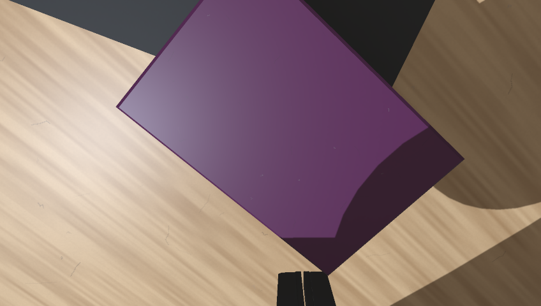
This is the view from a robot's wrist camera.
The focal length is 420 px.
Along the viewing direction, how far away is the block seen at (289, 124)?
9.3 cm
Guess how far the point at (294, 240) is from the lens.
10.4 cm
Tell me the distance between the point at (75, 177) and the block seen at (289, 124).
12.3 cm
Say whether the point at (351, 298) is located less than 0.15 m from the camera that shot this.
no
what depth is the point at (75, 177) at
17.8 cm
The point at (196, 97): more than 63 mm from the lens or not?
yes
